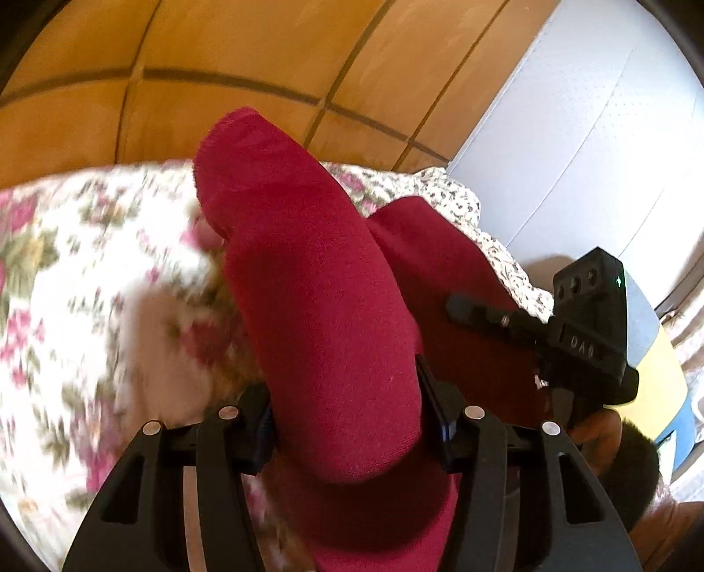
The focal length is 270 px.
What's the range from the camera to the red garment at (x=317, y=299)?
Answer: 8.4 cm.
what is distance of the point at (x=184, y=109) to the camera
Answer: The point at (x=184, y=109) sits about 29.8 cm away.
i need the depth for the point at (x=526, y=218)
Answer: It's about 92.2 cm away.
Depth of the point at (x=304, y=286) from the viewer?
Answer: 8.5 cm.
What distance is the point at (x=512, y=253) from the camera at?
Answer: Estimated at 100.5 cm.
